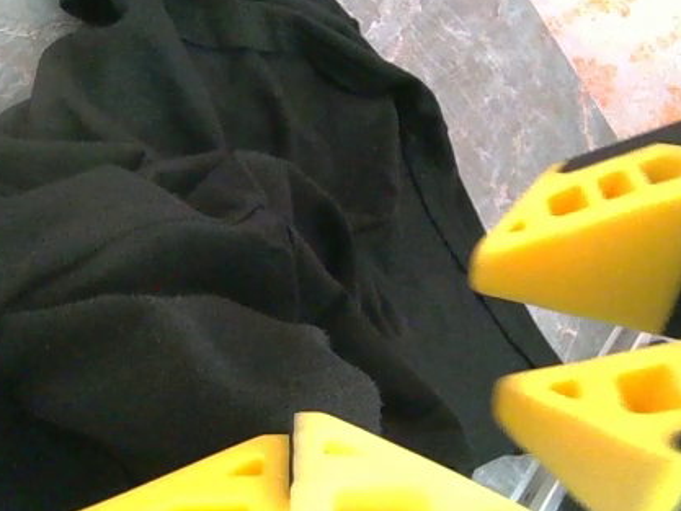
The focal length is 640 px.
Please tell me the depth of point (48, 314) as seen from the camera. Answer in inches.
About 5.6 inches.
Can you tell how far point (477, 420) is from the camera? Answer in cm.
Looks like 37.4 centimeters.
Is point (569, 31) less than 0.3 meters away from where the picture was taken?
no
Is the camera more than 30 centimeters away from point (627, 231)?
no
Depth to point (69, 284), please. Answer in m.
I'd estimate 0.151 meters.
